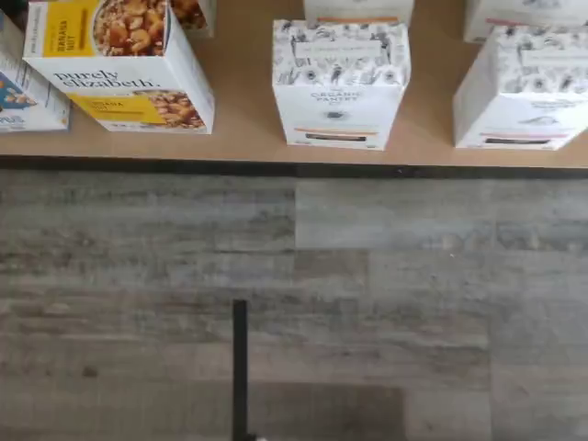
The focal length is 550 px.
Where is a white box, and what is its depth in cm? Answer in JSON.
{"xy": [340, 84], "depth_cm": 50.3}
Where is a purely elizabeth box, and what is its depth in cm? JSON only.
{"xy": [124, 64], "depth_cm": 50.8}
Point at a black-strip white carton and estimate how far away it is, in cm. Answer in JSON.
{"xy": [523, 87], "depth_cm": 49.5}
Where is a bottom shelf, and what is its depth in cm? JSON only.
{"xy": [241, 110], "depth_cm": 69.3}
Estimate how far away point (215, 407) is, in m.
0.71
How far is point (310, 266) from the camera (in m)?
0.73
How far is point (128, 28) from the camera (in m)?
0.50
